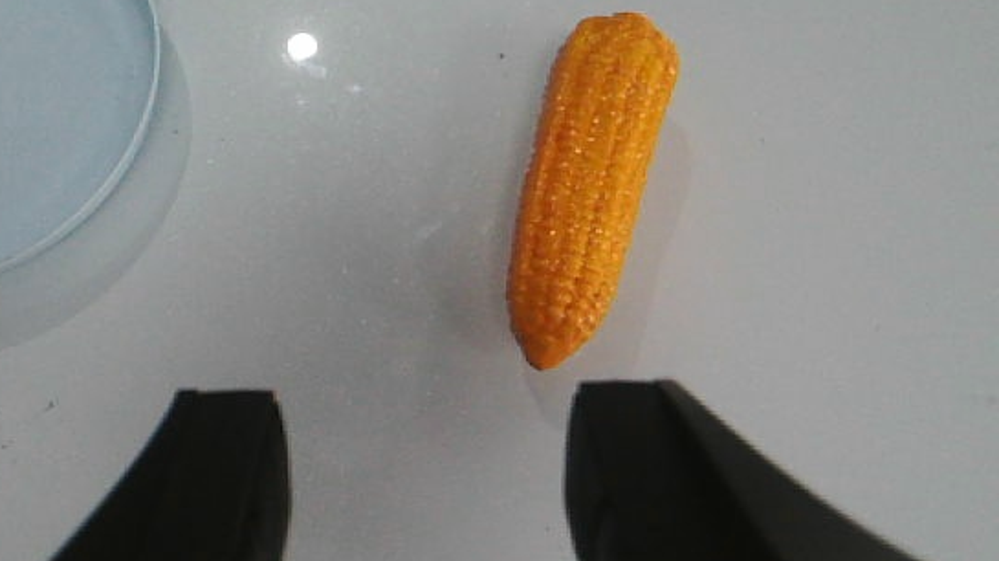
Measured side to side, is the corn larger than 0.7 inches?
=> Yes.
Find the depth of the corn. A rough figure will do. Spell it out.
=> Twelve inches.
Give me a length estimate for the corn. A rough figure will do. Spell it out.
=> Five inches.
